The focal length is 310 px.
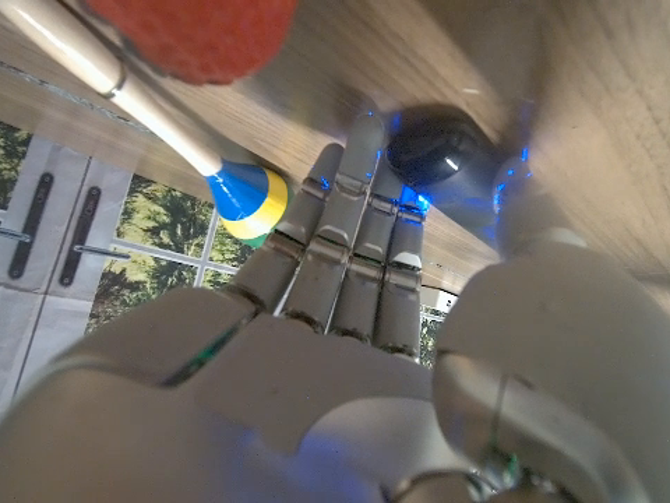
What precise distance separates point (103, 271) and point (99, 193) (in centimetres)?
10.1

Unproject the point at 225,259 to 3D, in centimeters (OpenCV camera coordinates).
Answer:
(-18.1, 1.3, 57.1)

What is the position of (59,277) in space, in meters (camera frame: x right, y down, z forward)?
(-0.355, 0.033, 0.472)

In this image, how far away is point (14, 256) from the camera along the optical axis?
45.4cm

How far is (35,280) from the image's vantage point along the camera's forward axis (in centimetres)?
46.2

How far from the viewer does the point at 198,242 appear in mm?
553

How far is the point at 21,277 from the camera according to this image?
456 millimetres

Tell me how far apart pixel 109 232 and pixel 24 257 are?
8.7cm

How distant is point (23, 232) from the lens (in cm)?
45.9

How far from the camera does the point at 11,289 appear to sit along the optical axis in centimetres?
45.2

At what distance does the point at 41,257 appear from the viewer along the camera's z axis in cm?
46.6

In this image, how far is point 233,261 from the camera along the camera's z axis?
579 millimetres

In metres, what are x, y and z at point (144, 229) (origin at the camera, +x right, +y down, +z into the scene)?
(-0.278, -0.029, 0.520)

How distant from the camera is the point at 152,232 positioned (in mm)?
524
